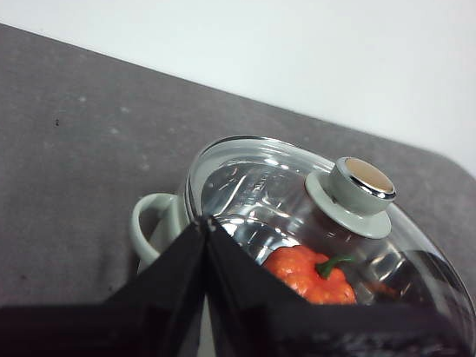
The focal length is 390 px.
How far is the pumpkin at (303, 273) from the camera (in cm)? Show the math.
Real span ≈ 7.5 cm
Opposite edges: (263, 263), (351, 285)
Span in the image = √((351 - 263)² + (285 - 263)²) = 91 px
Distance = focal length × real span / span in the image = 390 × 7.5 / 91 = 32.1 cm
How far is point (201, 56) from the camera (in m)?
0.815
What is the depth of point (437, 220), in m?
0.751
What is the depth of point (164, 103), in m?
0.700
